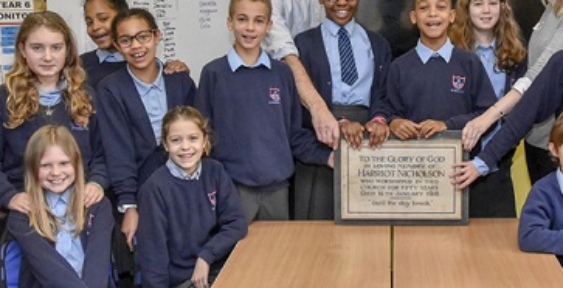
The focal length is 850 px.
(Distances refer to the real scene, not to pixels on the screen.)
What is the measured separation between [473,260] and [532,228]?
10.9 inches

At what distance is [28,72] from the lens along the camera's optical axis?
141 inches

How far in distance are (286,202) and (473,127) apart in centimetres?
88

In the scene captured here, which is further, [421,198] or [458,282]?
[421,198]

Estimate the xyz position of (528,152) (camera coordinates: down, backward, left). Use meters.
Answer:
(0.04, -3.98, -1.18)

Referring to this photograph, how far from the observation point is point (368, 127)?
3463 mm

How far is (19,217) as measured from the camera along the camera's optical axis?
318 cm

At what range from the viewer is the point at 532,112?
347cm

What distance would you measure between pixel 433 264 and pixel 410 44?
89.2 inches

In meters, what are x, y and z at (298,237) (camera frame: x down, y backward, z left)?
(0.36, -3.32, -0.07)

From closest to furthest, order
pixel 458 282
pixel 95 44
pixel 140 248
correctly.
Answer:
1. pixel 458 282
2. pixel 140 248
3. pixel 95 44

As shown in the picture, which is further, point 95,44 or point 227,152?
point 95,44

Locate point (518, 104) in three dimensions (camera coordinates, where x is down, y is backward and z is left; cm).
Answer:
(-17, -351, -100)

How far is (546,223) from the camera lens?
3.06 meters

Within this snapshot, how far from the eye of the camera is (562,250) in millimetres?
2958

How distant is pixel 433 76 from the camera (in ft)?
12.1

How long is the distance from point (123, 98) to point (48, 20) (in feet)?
1.42

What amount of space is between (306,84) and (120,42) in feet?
2.66

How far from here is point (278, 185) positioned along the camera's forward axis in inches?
146

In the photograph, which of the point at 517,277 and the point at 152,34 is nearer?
the point at 517,277

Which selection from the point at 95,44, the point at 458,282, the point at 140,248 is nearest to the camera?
the point at 458,282

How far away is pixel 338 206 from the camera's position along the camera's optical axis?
347 cm

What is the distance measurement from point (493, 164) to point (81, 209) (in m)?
1.65
